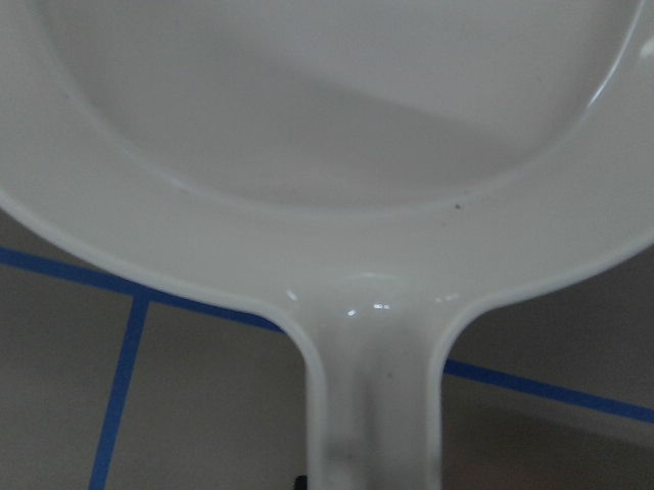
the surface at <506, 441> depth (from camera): 13.3 inches.
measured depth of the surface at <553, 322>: 13.0 inches.
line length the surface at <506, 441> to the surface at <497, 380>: 1.8 inches.
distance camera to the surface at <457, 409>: 13.1 inches.
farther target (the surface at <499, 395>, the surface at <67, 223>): The surface at <499, 395>.
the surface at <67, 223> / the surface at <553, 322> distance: 12.1 inches.
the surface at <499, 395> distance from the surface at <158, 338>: 9.3 inches.
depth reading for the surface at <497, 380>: 13.1 inches.
